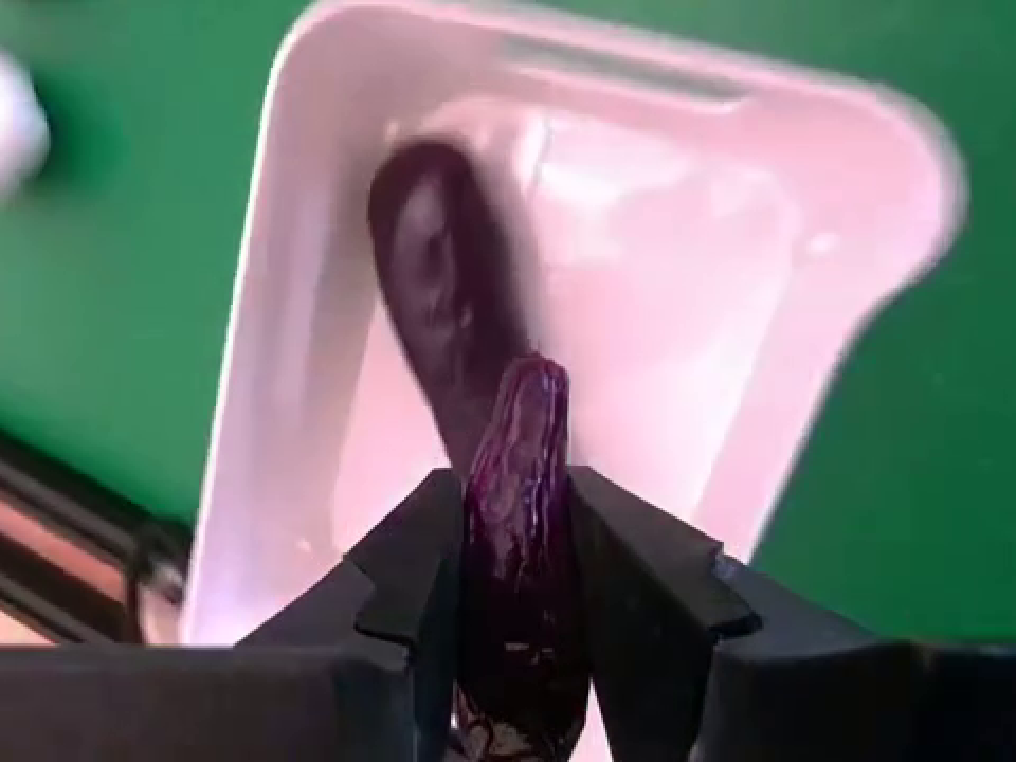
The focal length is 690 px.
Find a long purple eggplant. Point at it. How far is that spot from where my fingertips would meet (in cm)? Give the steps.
Where the fingertips would meet: pixel (505, 509), depth ≈ 11.0 cm
Long purple eggplant: pixel (443, 257), depth ≈ 18.9 cm
Forward = object depth - fingertip depth = 18.9 - 11.0 = 7.9 cm
Right of the fingertips ≈ -1.0 cm
Down from the fingertips ≈ -5.6 cm
Distance = √(forward² + right² + down²) = √(7.9² + (-1.0)² + (-5.6)²) = 9.7 cm
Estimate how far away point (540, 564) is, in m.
0.090
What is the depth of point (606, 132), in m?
0.207
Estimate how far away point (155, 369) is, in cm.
27.4
